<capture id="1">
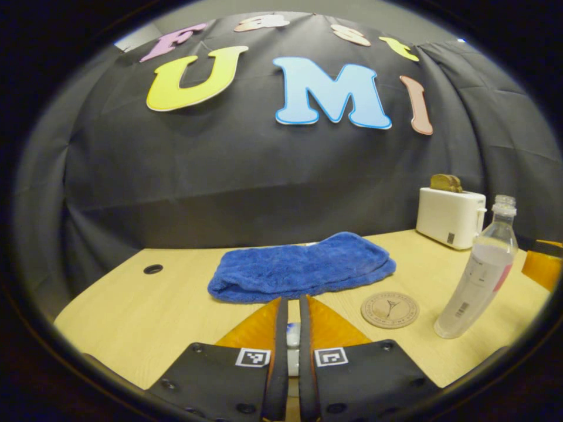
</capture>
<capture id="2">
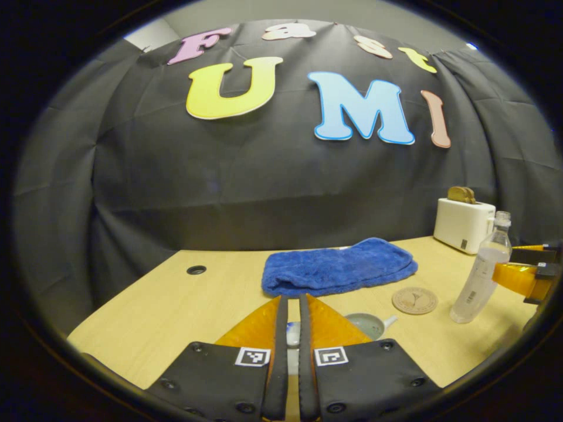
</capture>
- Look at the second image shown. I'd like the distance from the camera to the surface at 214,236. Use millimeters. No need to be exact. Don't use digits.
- Five hundred ninety-three millimetres
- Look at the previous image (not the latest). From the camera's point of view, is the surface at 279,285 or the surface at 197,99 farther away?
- The surface at 197,99
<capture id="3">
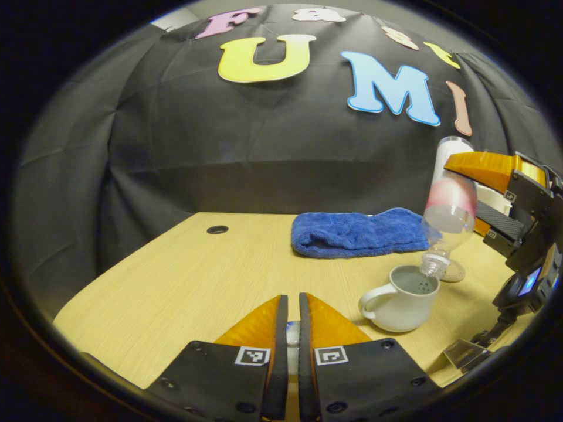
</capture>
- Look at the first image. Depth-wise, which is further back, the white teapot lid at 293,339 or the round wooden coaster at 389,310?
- The round wooden coaster
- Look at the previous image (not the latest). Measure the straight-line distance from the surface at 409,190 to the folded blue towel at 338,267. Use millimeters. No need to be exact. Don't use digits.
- Four hundred thirty-six millimetres
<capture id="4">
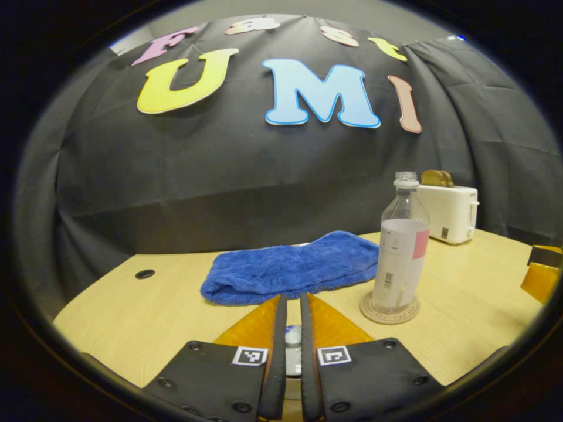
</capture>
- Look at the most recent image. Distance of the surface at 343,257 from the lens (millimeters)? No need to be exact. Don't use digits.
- Three hundred forty millimetres
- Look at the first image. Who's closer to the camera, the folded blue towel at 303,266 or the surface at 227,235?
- The folded blue towel at 303,266
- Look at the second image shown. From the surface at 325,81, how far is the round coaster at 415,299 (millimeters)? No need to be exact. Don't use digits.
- Seven hundred seventy-two millimetres
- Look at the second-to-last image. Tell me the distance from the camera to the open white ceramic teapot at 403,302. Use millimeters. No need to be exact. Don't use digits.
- One hundred thirty-one millimetres
